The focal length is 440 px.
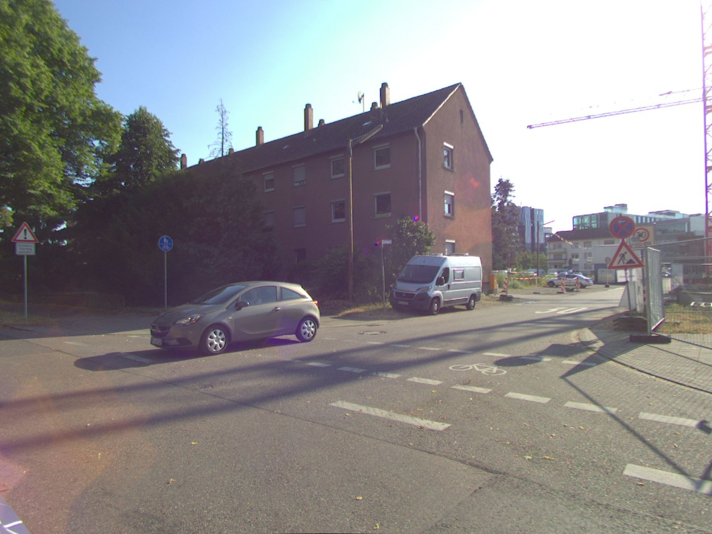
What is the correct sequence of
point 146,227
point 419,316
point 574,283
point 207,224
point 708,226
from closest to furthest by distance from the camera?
point 419,316 → point 146,227 → point 207,224 → point 708,226 → point 574,283

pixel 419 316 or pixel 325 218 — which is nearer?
pixel 419 316

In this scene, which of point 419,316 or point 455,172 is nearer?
point 419,316

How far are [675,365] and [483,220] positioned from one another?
23.7 metres

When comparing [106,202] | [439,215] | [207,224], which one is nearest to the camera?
[207,224]

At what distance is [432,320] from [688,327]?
7.25m

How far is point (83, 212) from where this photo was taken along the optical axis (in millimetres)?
26391

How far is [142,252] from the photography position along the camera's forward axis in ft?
64.0

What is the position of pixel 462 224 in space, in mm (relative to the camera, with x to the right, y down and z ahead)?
(6492, -2564, 27632)

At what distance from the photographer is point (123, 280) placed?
21.0 meters

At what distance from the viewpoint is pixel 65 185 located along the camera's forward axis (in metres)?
24.8

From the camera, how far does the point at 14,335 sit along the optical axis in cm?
1173

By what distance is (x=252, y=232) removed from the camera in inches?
860

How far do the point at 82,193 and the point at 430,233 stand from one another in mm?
20667

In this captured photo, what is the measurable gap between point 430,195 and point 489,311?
724cm

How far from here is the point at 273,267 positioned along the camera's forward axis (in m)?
22.9

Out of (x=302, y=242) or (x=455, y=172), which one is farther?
(x=302, y=242)

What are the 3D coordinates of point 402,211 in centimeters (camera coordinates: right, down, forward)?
(259, -303, 2499)

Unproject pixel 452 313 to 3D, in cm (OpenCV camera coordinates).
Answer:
(429, 200, 2016)

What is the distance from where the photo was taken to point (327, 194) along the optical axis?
28.4 m

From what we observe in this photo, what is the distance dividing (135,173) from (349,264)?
56.9 feet

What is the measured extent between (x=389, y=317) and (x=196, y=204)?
10.1 metres

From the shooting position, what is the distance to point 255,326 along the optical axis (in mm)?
9420
